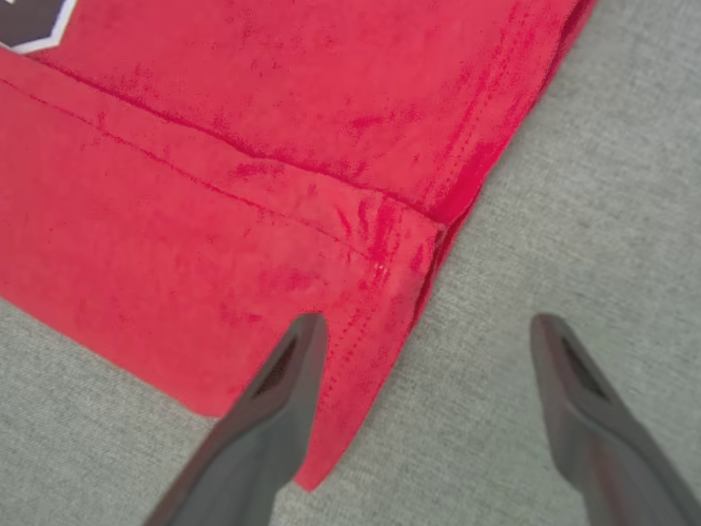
At what distance from the camera does point (239, 127) appear? In m, please. Round it. Return JSON.
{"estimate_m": 0.17}
At what distance from the camera does point (426, 188) appear? In m, please. Round it. Return JSON.
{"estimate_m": 0.16}
At what distance from the camera does point (542, 115) appear? In m, please. Round it. Return JSON.
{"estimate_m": 0.15}
At what distance from the camera does point (331, 174) appear? In m, please. Round it. Return JSON.
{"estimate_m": 0.16}
At what distance from the camera does point (113, 376) appear? In m, please. Round it. Return JSON.
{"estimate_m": 0.17}
At what distance from the camera does point (197, 46) appear? In m, please. Round it. Return JSON.
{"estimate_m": 0.17}
Depth estimate for point (616, 268), please. In m, please. Round it. Return JSON.
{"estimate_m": 0.15}
How far is point (542, 115) to point (331, 174)? In m, please. Round it. Return JSON.
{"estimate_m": 0.07}
